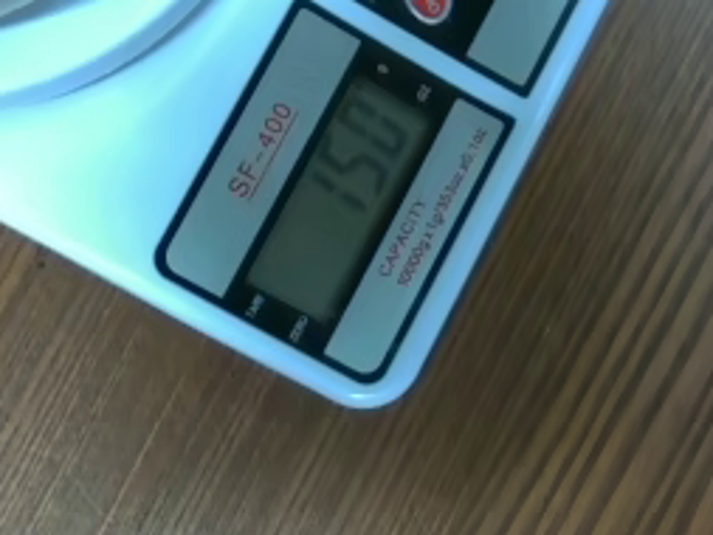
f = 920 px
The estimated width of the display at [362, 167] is 2 centimetres.
